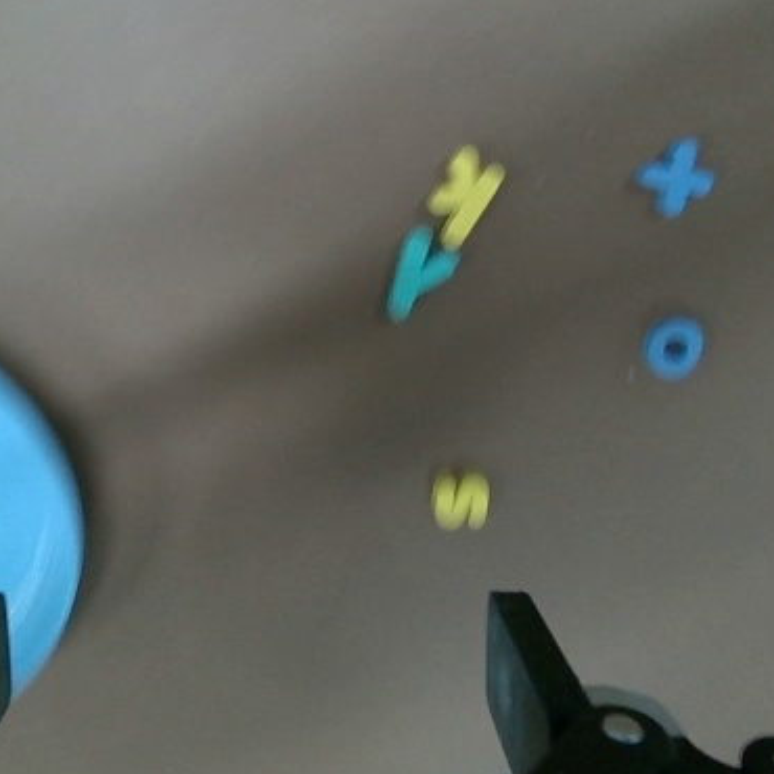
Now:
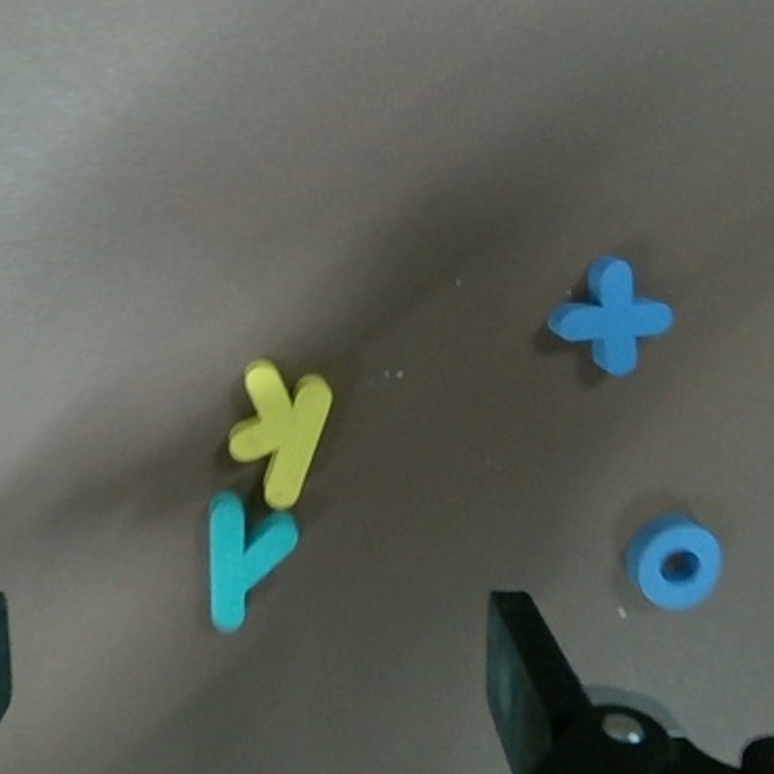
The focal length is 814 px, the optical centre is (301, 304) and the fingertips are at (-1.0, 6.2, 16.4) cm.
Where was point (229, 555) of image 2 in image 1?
[414, 267]
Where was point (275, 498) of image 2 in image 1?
[448, 241]
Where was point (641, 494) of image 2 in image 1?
[665, 297]
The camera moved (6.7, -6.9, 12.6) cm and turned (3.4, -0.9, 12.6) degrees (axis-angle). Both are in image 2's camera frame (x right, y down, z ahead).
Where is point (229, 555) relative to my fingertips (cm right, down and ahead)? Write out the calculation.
Same point in image 1: (414, 267)
Lens distortion: small
Corrected for the turn = (414, 267) rotated by (-3.4, 0.9, -12.6) degrees = (421, 290)
Parallax in y = 290 - 555 = -265 px
Pixels from centre = 290 - 304 = -14 px
Depth = (focal length * move down - pixels from centre * move ahead) / parallax = (814 * (-6.9) - (-14) * 12.6) / (-265) = (-5616.6 - (-176.4)) / (-265) = -5440.2 / (-265) = 20.5 cm
Right of the camera = (x - centre x) * depth / focal length = (229 - 301) * 20.5 / 814 = -1.8 cm
Down from the camera = (y - centre y) * depth / focal length = (555 - 304) * 20.5 / 814 = 6.3 cm
Offset = (right, down, depth) - fingertips = (-1.8, 6.3, 20.5) - (-1.0, 6.2, 16.4) = (-0.8, 0.1, 4.1) cm
Between the fingers? no
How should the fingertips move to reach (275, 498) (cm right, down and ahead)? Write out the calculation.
Same point in image 1: (448, 241)
Lens distortion: small
Corrected for the turn = (448, 241) rotated by (-3.4, 0.9, -12.6) degrees = (449, 257)
Parallax in y = 257 - 498 = -241 px
Pixels from centre = 257 - 304 = -47 px
Depth = (focal length * move down - pixels from centre * move ahead) / parallax = (814 * (-6.9) - (-47) * 12.6) / (-241) = (-5616.6 - (-592.2)) / (-241) = -5024.4 / (-241) = 20.8 cm
Right of the camera = (x - centre x) * depth / focal length = (275 - 301) * 20.8 / 814 = -0.7 cm
Down from the camera = (y - centre y) * depth / focal length = (498 - 304) * 20.8 / 814 = 5.0 cm
Offset = (right, down, depth) - fingertips = (-0.7, 5.0, 20.8) - (-1.0, 6.2, 16.4) = (0.3, -1.2, 4.4) cm
Between the fingers? no
